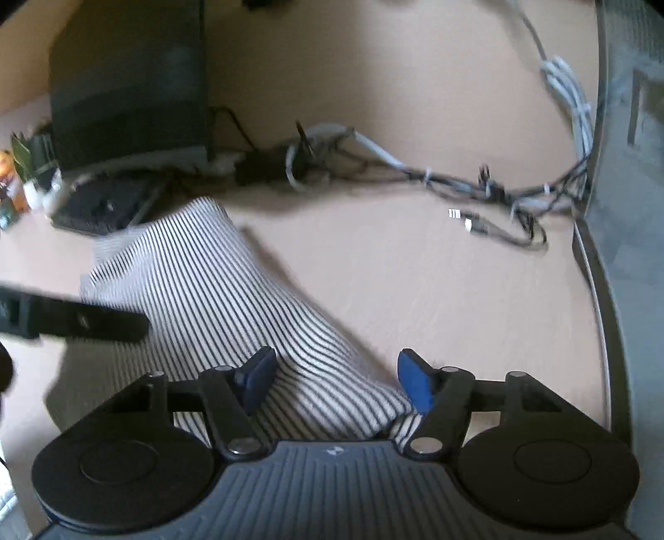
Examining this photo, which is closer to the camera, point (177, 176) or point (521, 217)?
point (521, 217)

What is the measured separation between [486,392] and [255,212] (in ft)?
1.09

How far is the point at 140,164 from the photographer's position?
34.7 cm

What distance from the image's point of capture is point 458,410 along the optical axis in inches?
2.81

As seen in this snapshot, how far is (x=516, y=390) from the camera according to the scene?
0.08 m

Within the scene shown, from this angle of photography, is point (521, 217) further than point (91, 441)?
Yes

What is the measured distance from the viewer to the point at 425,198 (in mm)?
357

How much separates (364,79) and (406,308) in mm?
333

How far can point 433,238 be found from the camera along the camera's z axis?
29.2 centimetres

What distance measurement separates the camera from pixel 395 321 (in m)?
0.21

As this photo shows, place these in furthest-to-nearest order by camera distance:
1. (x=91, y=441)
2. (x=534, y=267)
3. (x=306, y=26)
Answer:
1. (x=306, y=26)
2. (x=534, y=267)
3. (x=91, y=441)

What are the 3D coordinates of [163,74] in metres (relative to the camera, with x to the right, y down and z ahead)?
(-0.182, -0.231, 0.260)

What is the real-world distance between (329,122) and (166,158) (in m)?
0.23

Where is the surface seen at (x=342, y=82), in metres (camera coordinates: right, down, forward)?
(0.019, -0.279, 0.381)

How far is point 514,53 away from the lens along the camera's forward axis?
0.919 ft

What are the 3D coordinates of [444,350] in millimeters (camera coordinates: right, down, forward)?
(71, 41, 186)

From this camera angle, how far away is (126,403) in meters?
0.07

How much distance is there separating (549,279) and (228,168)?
0.46 metres

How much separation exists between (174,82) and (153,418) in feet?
1.11

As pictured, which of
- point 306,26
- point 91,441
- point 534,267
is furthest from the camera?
point 306,26

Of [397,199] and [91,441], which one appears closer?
[91,441]

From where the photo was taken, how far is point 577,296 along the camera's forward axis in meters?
0.21

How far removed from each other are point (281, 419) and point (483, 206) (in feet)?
1.03
